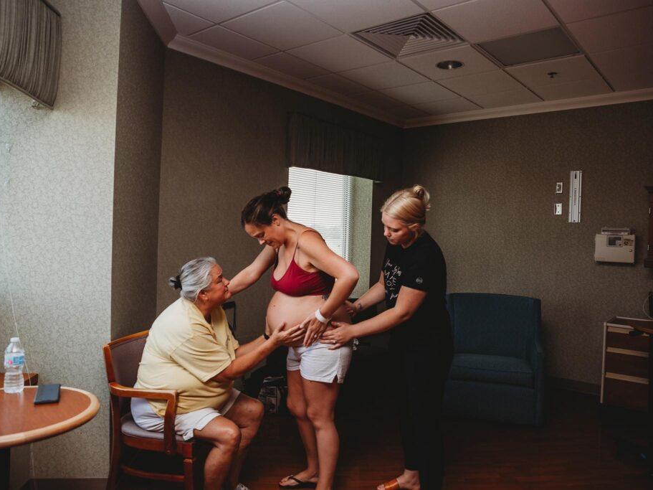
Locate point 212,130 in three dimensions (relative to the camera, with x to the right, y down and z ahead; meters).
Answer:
(-0.86, -0.87, 3.84)

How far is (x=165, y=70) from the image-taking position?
3.51 meters

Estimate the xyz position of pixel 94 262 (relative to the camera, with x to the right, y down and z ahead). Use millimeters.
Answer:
(-1168, 86, 2544)

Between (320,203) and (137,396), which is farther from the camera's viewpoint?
(320,203)

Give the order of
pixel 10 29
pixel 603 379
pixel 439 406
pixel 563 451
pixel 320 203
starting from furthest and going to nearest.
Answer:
pixel 320 203, pixel 603 379, pixel 563 451, pixel 439 406, pixel 10 29

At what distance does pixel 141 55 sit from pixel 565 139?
3.91 meters

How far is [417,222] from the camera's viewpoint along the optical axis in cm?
236

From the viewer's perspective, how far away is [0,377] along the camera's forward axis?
2403 mm

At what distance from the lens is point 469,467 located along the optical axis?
10.3 ft

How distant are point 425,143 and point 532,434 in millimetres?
3345

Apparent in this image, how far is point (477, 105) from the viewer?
16.8 ft

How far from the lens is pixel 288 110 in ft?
14.8

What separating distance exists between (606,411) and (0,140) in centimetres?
466

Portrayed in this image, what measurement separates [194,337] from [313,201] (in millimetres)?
2960

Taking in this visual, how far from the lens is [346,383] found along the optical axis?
4.16 metres

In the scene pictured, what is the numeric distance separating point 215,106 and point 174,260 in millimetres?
1216

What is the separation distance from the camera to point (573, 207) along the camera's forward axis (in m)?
4.83

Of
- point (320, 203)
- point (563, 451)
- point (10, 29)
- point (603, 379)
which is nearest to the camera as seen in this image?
point (10, 29)

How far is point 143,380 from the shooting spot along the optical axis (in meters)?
2.33

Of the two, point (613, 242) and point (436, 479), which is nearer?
point (436, 479)

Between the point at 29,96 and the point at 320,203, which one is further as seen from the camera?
the point at 320,203

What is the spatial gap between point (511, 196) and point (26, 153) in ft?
14.2

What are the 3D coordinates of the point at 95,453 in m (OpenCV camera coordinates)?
(-1.18, 1.07, 2.59)
